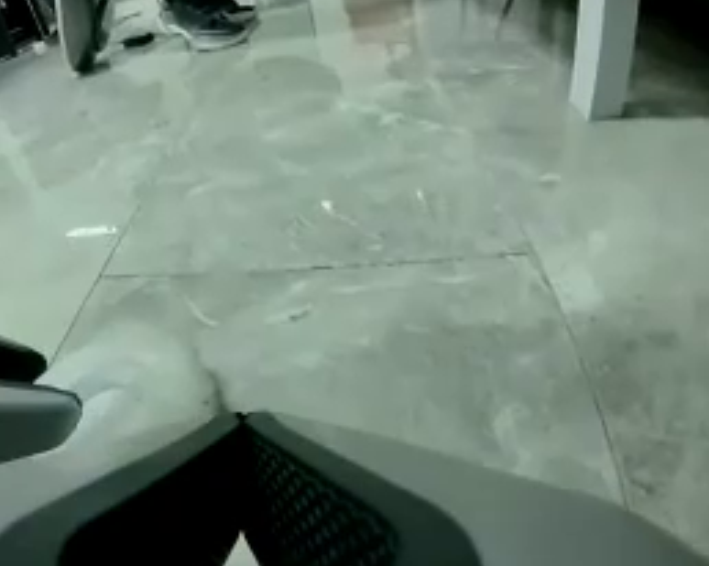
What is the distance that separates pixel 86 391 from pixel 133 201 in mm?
260

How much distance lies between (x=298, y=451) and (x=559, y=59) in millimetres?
756

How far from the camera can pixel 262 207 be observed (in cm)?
41.7

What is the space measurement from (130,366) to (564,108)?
0.578 m

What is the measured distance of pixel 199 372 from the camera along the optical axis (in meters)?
0.288

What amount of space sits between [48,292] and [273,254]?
23.7 cm

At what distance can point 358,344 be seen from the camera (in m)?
0.300

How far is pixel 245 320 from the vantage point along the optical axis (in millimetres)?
319

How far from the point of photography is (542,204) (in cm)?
38.4

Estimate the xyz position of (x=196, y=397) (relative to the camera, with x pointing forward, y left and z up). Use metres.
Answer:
(0.274, 0.106, -0.082)

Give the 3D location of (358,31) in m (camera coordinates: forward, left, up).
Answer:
(0.830, -0.029, 0.554)

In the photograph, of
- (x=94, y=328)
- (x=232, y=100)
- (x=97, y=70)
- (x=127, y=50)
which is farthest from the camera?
(x=127, y=50)

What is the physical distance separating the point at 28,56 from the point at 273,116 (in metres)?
2.038

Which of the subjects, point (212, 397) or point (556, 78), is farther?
point (556, 78)

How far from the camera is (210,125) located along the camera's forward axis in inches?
22.65

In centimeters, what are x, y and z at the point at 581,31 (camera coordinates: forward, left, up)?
(44.2, -29.2, 29.0)

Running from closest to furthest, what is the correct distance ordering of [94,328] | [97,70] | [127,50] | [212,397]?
[212,397] → [94,328] → [97,70] → [127,50]

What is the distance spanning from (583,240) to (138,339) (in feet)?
1.250

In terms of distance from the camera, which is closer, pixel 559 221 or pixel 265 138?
pixel 559 221

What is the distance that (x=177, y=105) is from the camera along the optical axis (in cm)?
64.8

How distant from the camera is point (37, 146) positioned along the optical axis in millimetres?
613

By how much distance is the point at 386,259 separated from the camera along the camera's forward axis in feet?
1.163
